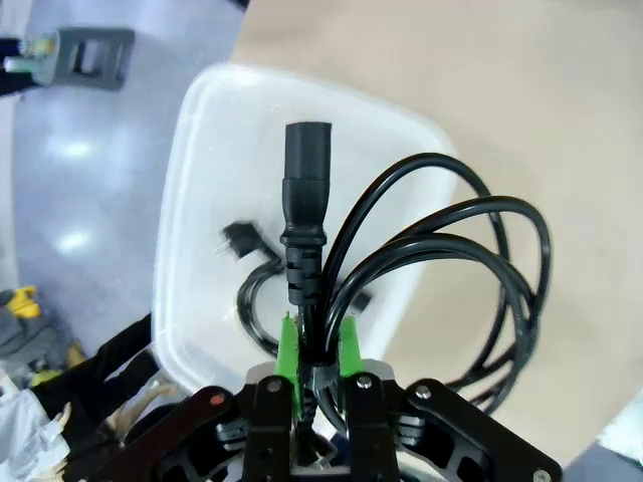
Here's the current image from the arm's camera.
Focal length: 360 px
depth from camera for the bin at (x=202, y=192)
A: 16 centimetres B: 32 centimetres C: 8 centimetres
Answer:
B
Checking: how far is pixel (x=526, y=133) from my camera right now?
A: 28 centimetres B: 60 centimetres
Answer:
A
Which is the closer of the two, pixel (x=129, y=26) or pixel (x=239, y=409)?
A: pixel (x=129, y=26) B: pixel (x=239, y=409)
Answer:
B
